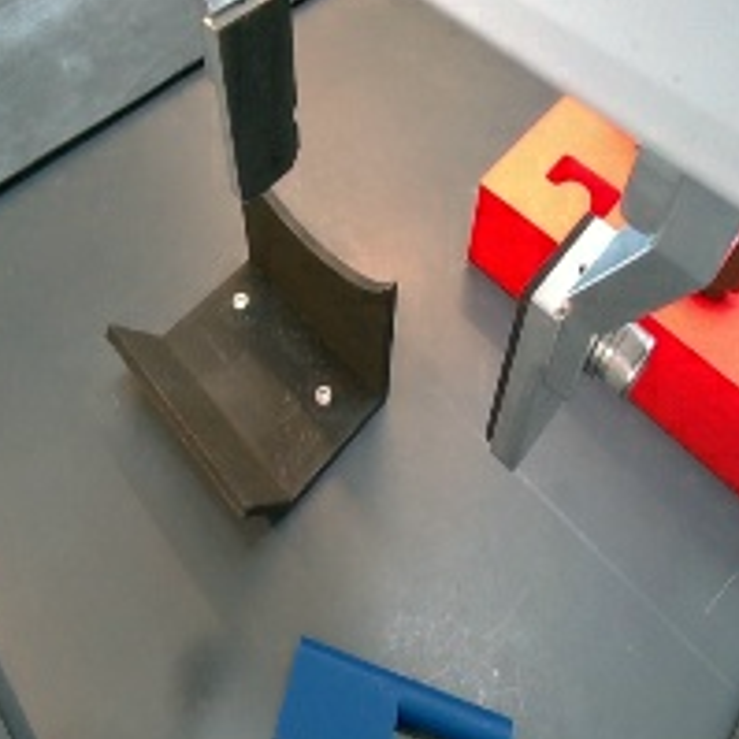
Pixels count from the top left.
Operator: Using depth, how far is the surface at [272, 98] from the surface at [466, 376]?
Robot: That's roughly 21.9 cm.
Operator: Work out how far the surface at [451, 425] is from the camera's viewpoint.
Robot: About 33.8 cm from the camera.
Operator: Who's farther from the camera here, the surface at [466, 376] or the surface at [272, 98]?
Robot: The surface at [466, 376] is farther.
